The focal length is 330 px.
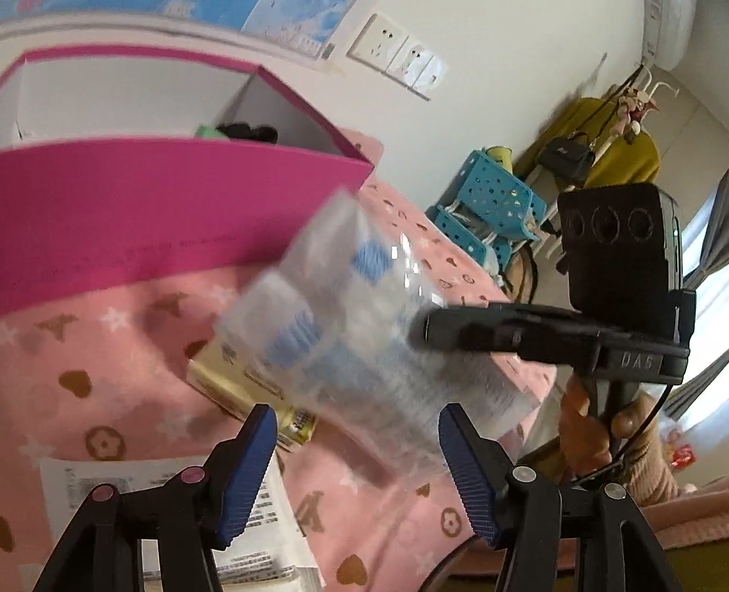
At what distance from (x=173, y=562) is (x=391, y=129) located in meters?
0.70

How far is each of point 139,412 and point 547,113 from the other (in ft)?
4.37

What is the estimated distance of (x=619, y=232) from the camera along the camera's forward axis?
0.14 meters

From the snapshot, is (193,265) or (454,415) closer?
(454,415)

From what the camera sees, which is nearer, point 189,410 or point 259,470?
point 259,470

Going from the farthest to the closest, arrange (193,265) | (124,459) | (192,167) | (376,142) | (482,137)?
(482,137), (376,142), (193,265), (192,167), (124,459)

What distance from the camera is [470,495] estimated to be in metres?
0.08

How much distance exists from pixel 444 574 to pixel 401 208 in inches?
19.49

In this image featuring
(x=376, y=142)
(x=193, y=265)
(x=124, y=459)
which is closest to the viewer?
(x=124, y=459)

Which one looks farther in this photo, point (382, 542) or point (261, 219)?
point (261, 219)

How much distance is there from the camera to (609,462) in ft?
0.51

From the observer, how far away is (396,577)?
0.449ft

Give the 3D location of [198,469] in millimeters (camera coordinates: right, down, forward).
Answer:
(-44, 46, 71)

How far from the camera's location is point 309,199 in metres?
0.24

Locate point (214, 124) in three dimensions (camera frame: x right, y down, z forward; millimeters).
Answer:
(-189, -225, 352)

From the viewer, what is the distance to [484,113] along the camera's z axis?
29.08 inches

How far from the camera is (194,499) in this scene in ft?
0.20

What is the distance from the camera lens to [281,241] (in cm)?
25.8

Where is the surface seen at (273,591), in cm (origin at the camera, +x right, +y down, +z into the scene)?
(-3.7, 11.9, 9.0)

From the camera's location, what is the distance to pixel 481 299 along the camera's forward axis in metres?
0.45

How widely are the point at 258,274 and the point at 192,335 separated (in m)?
0.08

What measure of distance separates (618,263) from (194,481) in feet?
0.70

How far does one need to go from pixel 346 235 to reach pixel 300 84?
42.0cm
